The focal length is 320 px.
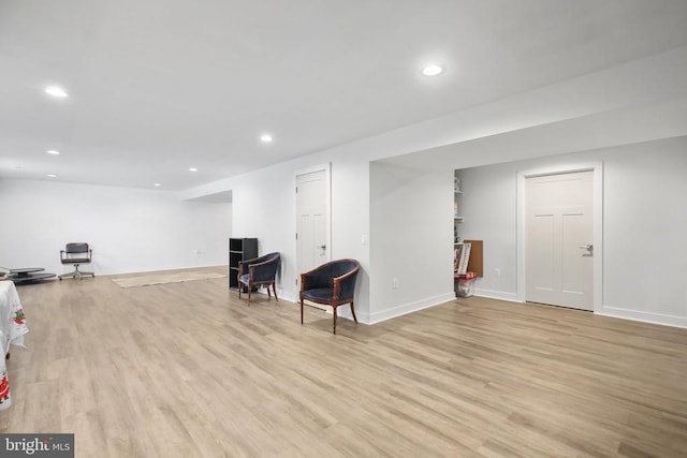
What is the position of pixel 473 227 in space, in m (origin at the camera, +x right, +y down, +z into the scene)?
(2.48, -0.02, 6.02)

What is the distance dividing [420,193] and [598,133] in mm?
2343

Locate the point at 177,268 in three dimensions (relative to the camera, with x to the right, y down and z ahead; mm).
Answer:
(-5358, 1283, 10227)

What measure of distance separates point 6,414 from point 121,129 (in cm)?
305

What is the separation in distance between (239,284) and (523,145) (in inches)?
194

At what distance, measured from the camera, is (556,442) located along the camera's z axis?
6.14 ft

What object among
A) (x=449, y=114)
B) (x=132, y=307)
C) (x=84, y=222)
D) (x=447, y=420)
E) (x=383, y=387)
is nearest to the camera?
(x=447, y=420)

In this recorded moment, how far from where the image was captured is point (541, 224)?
5164 mm

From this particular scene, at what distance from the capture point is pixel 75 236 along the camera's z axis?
28.4ft

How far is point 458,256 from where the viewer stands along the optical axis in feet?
19.8

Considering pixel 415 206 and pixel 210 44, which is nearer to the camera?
pixel 210 44

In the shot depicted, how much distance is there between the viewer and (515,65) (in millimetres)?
2357

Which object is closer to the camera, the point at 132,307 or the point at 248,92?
the point at 248,92

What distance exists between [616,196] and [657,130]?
179 cm

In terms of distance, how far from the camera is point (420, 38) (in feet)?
6.66

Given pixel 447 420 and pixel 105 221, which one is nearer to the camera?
pixel 447 420

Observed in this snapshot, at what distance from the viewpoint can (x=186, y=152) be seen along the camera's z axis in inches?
200

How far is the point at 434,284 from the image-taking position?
521 cm

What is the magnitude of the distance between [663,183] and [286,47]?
493 cm

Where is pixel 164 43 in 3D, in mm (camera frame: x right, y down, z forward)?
(-1168, -1213, 2068)

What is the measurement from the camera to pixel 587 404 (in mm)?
2260

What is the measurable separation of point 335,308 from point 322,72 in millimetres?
2603

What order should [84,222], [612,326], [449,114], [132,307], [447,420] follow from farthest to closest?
[84,222] > [132,307] > [612,326] > [449,114] > [447,420]
